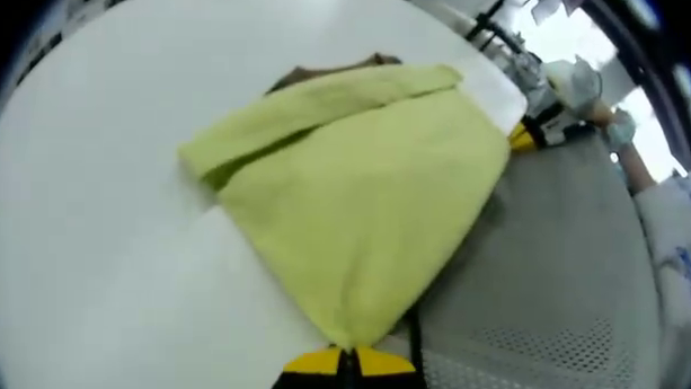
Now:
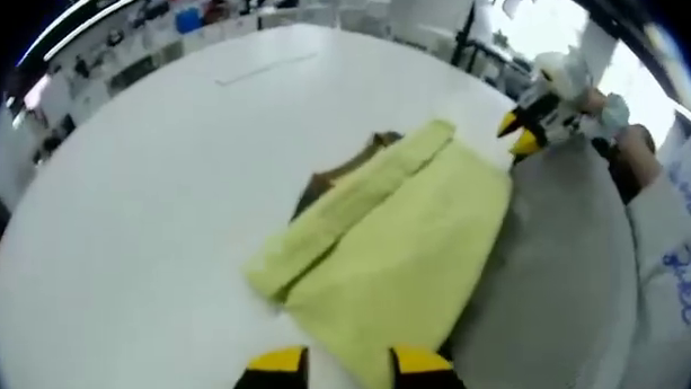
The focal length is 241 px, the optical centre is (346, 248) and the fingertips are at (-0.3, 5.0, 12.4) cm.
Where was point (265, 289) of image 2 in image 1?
[197, 166]
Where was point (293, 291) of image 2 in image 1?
[237, 175]
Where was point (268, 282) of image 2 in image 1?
[203, 157]
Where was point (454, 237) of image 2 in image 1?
[451, 167]
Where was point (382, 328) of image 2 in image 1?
[351, 242]
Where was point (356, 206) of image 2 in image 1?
[341, 103]
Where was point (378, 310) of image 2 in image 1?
[347, 219]
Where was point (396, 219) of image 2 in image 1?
[385, 127]
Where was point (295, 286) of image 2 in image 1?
[241, 169]
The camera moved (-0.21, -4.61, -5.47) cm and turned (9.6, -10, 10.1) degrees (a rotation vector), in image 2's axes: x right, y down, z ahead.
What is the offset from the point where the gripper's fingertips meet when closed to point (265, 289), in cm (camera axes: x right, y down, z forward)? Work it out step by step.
Same point in image 1: (197, 166)
Lens distortion: too large to triangulate
Depth ~ 19.1 cm
Right of the camera ~ -6.8 cm
Down from the camera ~ 3.4 cm
From the fingertips = (right, down, depth) - fingertips = (-6.8, 3.4, 19.1) - (-0.3, 5.0, 12.4) = (-6.5, -1.6, 6.7) cm
Is that point where the fingertips would close? no
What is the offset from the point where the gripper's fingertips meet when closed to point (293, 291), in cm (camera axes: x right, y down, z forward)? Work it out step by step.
Same point in image 1: (237, 175)
Lens distortion: too large to triangulate
Depth ~ 19.6 cm
Right of the camera = (x - centre x) * depth / focal length = (293 - 346) * 19.6 / 241 = -4.3 cm
Down from the camera = (y - centre y) * depth / focal length = (291 - 248) * 19.6 / 241 = 3.5 cm
From the fingertips = (right, down, depth) - fingertips = (-4.3, 3.5, 19.6) - (-0.3, 5.0, 12.4) = (-4.0, -1.5, 7.2) cm
Is that point where the fingertips would close? no
